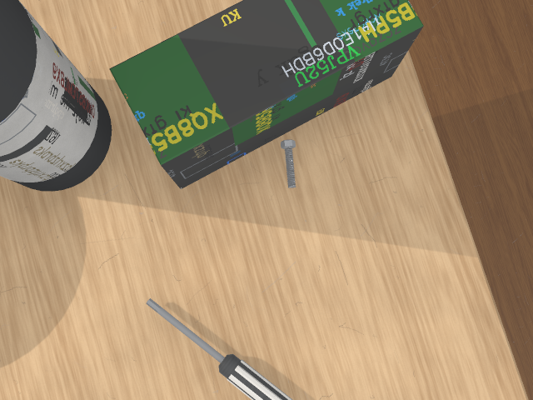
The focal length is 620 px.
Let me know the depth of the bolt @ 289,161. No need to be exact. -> approximately 448 mm
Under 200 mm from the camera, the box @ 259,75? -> no
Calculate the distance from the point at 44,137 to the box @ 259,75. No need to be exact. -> approximately 128 mm
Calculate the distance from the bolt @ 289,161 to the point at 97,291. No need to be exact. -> approximately 165 mm
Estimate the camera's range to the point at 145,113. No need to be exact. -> approximately 363 mm
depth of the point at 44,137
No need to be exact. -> approximately 347 mm
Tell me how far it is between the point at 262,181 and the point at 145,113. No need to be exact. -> approximately 119 mm
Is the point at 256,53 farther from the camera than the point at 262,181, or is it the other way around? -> the point at 262,181
